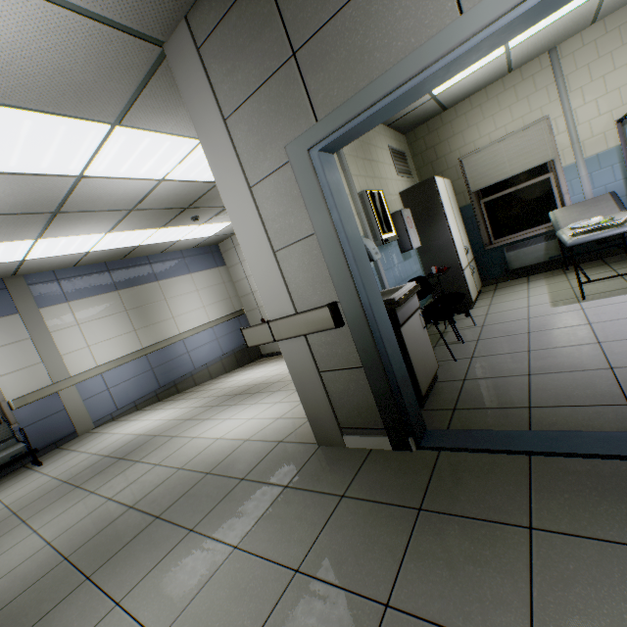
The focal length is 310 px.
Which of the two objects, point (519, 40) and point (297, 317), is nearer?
point (297, 317)

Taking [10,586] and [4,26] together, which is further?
[10,586]

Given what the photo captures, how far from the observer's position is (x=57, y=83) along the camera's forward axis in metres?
2.26

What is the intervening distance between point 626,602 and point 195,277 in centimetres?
930

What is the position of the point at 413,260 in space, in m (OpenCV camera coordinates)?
(1.59, -0.85, 4.97)

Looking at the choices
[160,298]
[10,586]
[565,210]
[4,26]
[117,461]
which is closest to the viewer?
[4,26]

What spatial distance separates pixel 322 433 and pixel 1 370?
6.32 m

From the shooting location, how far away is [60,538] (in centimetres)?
271

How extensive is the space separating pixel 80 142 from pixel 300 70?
7.92 ft

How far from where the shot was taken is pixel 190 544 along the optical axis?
2057 mm

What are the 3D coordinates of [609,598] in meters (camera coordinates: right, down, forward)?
(1.01, 0.97, 1.06)

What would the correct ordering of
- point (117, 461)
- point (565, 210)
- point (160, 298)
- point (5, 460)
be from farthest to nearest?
point (160, 298), point (5, 460), point (565, 210), point (117, 461)

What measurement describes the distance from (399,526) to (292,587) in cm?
60

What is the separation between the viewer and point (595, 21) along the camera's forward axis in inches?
171

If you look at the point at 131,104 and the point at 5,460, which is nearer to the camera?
the point at 131,104

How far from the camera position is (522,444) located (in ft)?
6.00

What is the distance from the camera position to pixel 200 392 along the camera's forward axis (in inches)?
279

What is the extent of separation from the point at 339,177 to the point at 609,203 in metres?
4.82

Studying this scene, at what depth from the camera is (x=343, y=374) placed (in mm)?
2322

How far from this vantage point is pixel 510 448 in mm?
1831

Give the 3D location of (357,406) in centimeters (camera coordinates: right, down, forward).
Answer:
(33, 69, 234)

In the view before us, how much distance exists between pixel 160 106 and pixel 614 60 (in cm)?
609

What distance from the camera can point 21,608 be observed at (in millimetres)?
2039
